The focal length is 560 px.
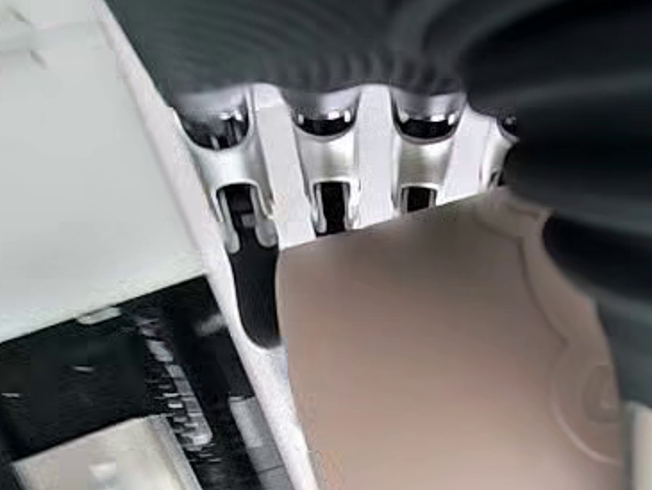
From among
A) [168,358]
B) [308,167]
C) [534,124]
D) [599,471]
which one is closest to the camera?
[534,124]

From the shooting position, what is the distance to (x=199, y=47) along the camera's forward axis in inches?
3.15

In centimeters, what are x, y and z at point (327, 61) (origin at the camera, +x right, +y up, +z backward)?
(0.1, 2.3, -7.7)

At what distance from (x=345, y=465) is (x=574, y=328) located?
0.047 meters

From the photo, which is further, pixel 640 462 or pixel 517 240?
pixel 517 240

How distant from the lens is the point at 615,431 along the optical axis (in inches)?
3.36

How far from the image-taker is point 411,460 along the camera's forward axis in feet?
0.307

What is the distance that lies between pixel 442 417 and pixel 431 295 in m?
0.022

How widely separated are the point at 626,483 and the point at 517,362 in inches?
1.12

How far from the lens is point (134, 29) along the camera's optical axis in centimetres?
8.1

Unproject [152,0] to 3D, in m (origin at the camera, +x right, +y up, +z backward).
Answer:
(-0.020, 0.028, -0.075)

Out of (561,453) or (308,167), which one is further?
(308,167)

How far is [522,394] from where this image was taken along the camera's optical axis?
0.093 meters

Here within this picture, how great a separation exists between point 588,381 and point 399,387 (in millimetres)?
33

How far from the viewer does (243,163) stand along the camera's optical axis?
126mm

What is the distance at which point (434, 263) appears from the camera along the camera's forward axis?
4.03 inches

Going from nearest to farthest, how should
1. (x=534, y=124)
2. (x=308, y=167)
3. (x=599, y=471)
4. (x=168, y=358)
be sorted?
1. (x=534, y=124)
2. (x=599, y=471)
3. (x=308, y=167)
4. (x=168, y=358)

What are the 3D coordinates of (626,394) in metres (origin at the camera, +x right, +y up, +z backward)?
(0.044, -0.021, -0.074)

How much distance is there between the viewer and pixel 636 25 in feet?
0.170

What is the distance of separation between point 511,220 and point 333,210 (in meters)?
0.073

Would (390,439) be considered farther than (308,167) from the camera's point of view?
No

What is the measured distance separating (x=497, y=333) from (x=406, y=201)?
0.082 m

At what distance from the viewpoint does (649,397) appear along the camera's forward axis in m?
0.069
